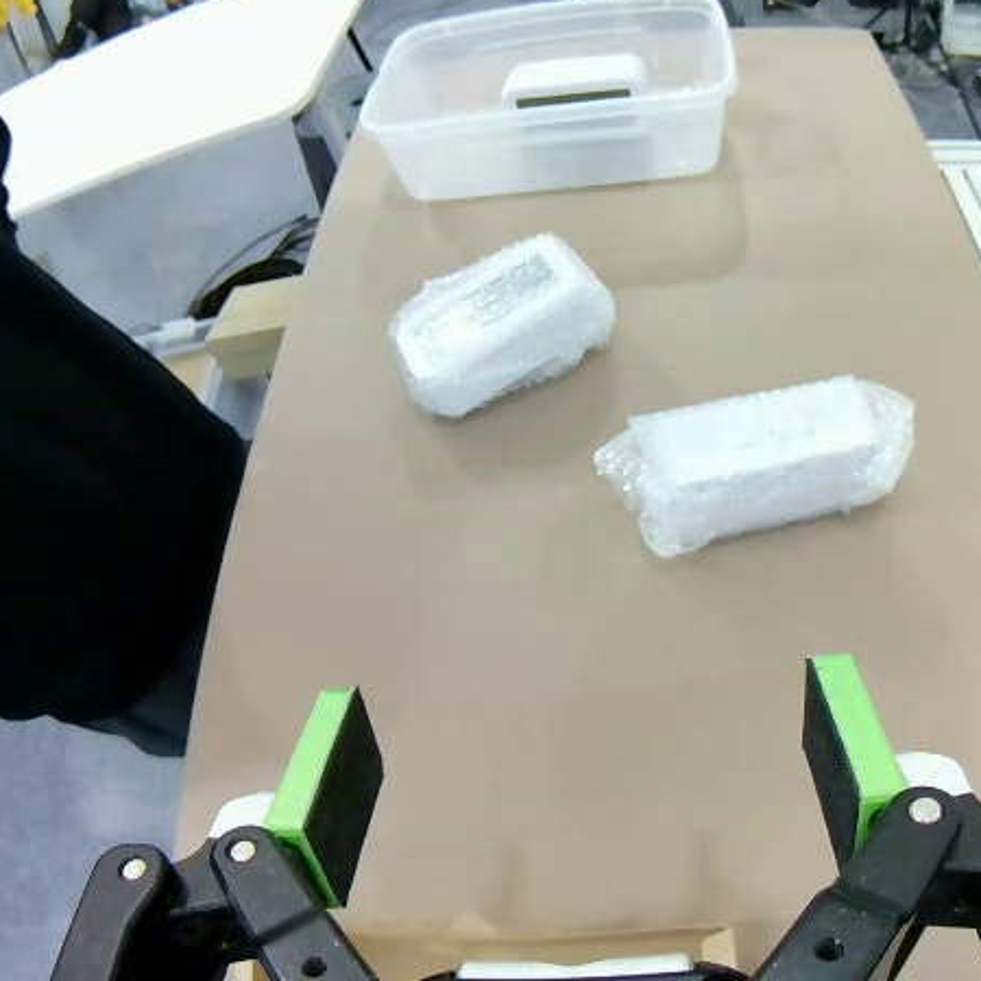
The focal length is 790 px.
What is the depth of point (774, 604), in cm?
46.7
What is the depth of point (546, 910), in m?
0.392
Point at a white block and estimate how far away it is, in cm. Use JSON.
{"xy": [713, 469], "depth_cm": 43.3}
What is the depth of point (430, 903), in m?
0.401
